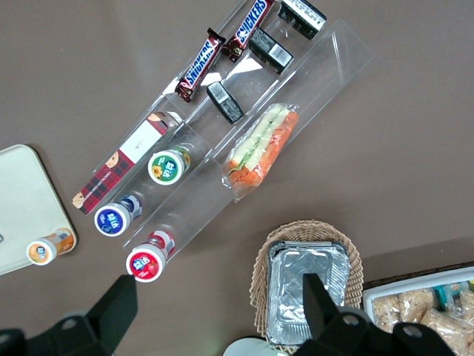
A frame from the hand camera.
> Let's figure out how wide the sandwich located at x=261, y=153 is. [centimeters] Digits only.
5.7
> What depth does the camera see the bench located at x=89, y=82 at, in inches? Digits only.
23.6
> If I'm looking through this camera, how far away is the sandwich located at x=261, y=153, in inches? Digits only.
15.1
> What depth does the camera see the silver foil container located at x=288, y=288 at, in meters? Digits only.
0.607
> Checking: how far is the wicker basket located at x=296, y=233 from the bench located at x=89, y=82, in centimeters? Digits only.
54.4
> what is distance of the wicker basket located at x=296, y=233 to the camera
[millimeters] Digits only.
608
